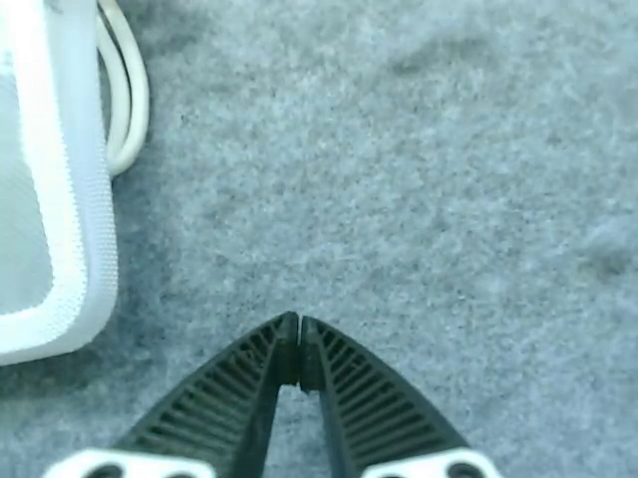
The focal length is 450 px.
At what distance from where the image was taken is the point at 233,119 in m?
0.151

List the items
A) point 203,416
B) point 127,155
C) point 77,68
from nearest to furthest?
1. point 203,416
2. point 77,68
3. point 127,155

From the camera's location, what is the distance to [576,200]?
135 millimetres

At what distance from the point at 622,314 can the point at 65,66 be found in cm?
17.1

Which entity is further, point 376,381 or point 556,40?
point 556,40

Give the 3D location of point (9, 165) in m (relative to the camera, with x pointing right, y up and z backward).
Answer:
(-0.111, 0.026, -0.156)

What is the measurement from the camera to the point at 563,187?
136 millimetres

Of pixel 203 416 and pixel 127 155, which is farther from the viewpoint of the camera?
pixel 127 155

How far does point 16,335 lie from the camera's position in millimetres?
121

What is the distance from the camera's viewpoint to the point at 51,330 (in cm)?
12.0

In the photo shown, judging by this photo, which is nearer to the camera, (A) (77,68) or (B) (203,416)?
(B) (203,416)

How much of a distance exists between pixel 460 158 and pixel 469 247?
1.11 inches

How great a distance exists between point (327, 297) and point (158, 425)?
2.53 inches

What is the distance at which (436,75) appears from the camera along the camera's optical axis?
0.147m

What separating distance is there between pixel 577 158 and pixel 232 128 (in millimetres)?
110

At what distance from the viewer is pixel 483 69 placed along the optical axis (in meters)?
0.145

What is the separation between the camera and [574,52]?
14.3 cm

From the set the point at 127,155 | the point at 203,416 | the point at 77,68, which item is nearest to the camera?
the point at 203,416

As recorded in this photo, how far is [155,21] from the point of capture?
0.161m

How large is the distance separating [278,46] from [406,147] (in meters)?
0.057

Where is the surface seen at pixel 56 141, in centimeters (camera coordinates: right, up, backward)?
(-7.2, 2.6, -11.8)

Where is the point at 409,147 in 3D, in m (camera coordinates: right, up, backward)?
(0.025, 0.029, -0.143)

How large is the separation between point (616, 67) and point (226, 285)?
14.0cm
